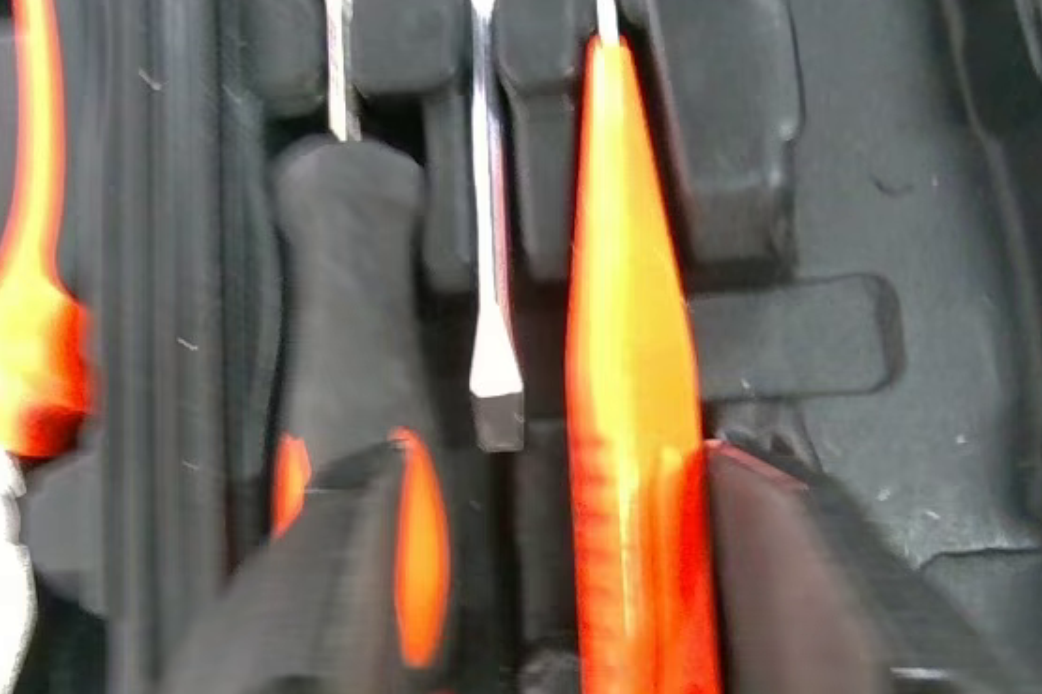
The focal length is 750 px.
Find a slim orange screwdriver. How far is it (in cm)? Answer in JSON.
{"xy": [639, 537], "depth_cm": 9.6}
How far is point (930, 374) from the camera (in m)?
0.116
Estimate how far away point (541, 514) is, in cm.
11.3
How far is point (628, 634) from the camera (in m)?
0.094
